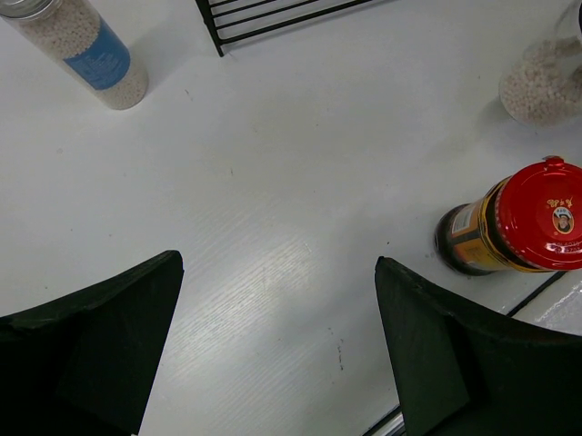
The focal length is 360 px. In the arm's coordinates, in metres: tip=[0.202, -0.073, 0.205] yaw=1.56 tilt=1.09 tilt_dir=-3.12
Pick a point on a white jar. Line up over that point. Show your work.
White jar: pixel (67, 29)
Going straight down, the gripper lands at: (300, 280)
Error right in the image ≈ -0.179 m
Error up in the image ≈ 0.191 m
Image right, in the arm's axes = (cos(yaw), sin(yaw)) = (cos(1.56), sin(1.56)) = (0.011, 1.000)
Image up, in the arm's axes = (-sin(yaw), cos(yaw)) = (-1.000, 0.011)
Move = error right · image right + error up · image up = -0.179 · (0.011, 1.000) + 0.191 · (-1.000, 0.011) = (-0.193, -0.177) m
New position = tip + move = (0.202, -0.073) + (-0.193, -0.177) = (0.009, -0.250) m
Length of the move = √((-0.193)² + (-0.177)²) = 0.262 m
Already lined up (within 0.02 m)? 0.262 ≥ 0.02, so no
